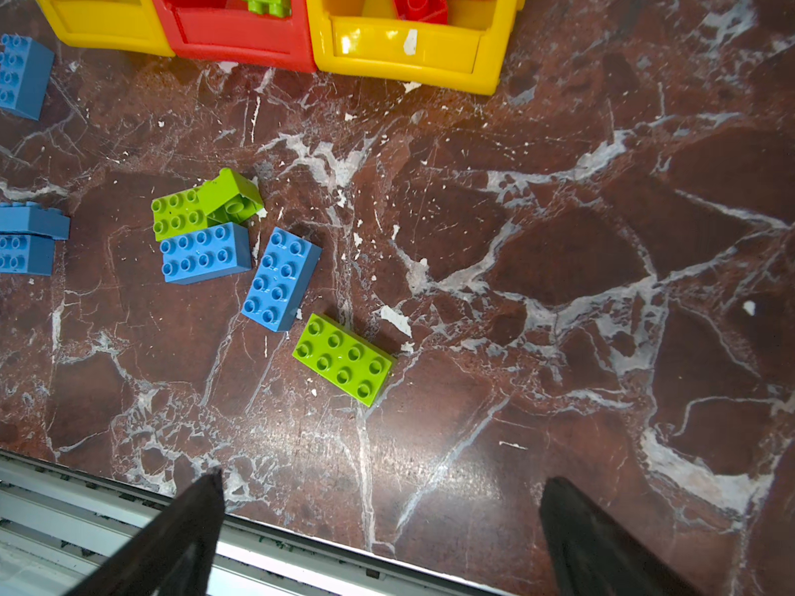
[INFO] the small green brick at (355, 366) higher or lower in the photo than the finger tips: higher
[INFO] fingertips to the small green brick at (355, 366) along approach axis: 117 millimeters
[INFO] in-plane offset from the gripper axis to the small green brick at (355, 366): left: 12 millimeters / down: 49 millimeters
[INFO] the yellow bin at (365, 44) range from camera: 209 millimeters
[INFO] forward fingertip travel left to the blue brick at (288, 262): 161 millimeters
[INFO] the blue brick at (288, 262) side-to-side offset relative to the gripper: left: 60 millimeters
